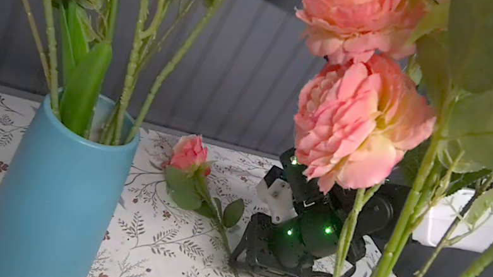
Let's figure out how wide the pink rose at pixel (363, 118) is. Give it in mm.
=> I'd say 68 mm.
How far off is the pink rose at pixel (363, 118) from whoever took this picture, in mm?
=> It's about 210 mm away.
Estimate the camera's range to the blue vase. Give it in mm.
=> That's 330 mm.
